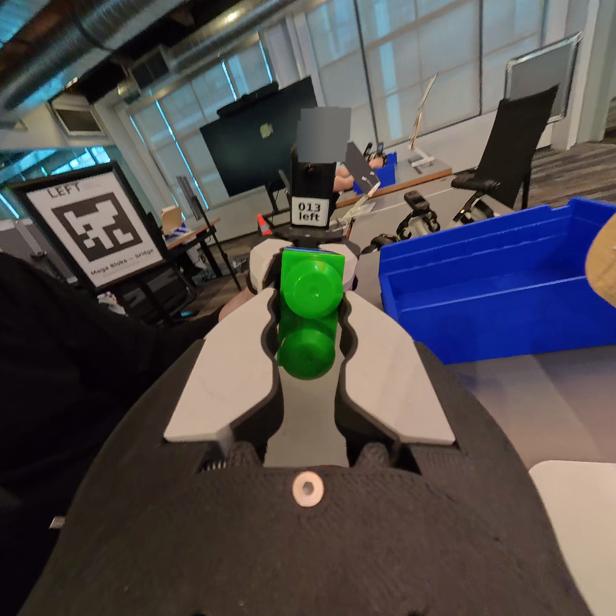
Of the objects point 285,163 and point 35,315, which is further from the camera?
point 285,163

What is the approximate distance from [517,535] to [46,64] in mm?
5024

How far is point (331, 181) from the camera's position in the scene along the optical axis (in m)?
0.255

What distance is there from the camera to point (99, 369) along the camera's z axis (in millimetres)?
335

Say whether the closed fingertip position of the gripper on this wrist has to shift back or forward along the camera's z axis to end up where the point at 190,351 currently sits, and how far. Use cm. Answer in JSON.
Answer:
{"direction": "back", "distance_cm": 5.7}

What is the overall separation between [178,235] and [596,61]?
5576mm

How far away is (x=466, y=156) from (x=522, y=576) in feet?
18.014

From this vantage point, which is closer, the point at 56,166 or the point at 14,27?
the point at 14,27

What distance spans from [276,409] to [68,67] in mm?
4936

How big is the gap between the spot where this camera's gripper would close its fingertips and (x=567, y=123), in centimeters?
558.3

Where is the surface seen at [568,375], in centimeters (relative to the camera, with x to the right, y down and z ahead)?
(27.0, 7.0, 26.7)

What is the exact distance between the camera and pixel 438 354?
31.4 cm

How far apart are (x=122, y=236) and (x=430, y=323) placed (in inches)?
34.47

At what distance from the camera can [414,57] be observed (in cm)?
377.3

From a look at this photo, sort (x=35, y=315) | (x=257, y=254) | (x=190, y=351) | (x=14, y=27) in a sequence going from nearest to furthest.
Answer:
(x=190, y=351)
(x=257, y=254)
(x=35, y=315)
(x=14, y=27)

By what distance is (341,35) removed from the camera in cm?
379.6

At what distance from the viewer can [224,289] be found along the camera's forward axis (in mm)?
3285

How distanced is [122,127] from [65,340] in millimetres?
6737

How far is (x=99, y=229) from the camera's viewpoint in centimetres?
73.7

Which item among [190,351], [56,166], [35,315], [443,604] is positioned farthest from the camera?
[56,166]

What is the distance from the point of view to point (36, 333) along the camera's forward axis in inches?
11.17

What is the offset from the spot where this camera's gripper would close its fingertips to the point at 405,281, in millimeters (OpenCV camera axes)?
(177, -42, 328)

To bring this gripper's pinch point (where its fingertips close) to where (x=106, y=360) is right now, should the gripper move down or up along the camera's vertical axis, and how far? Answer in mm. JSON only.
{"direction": "down", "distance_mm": 77}

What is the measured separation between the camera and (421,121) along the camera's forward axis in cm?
414.6

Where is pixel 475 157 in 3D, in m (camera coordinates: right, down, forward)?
(2.720, -2.444, 4.194)

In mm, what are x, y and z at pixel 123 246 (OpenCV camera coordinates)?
(-557, -186, 781)
